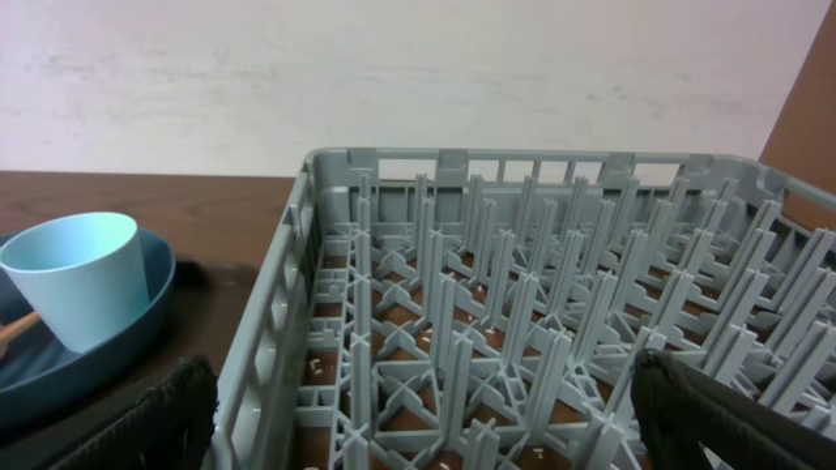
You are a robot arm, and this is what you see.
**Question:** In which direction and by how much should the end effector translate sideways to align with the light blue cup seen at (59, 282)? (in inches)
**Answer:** Best guess: 8.6 in left.

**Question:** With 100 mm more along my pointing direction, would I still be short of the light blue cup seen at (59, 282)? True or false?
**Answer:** True.

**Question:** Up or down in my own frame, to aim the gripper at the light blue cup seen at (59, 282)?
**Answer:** Move the gripper down.

